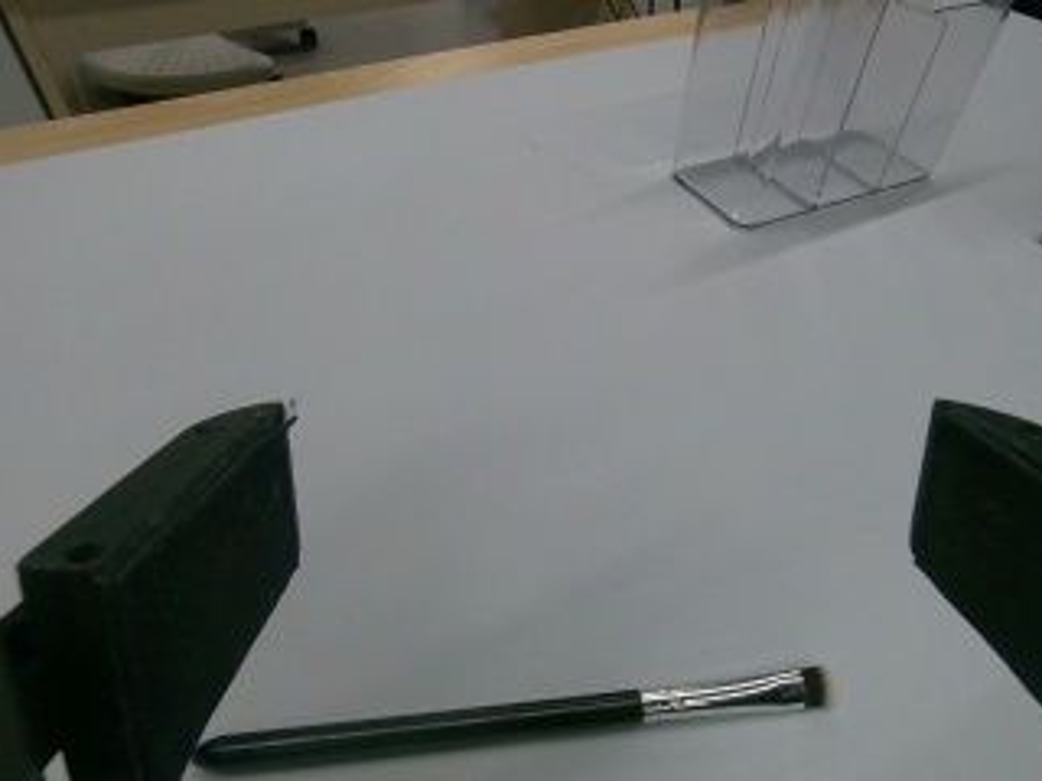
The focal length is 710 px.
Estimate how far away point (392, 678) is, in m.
0.173
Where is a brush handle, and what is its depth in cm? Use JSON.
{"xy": [395, 737], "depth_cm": 16.1}
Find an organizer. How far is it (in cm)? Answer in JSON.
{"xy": [831, 79], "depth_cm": 27.6}
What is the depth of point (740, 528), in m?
0.206
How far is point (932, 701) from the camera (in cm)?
17.2
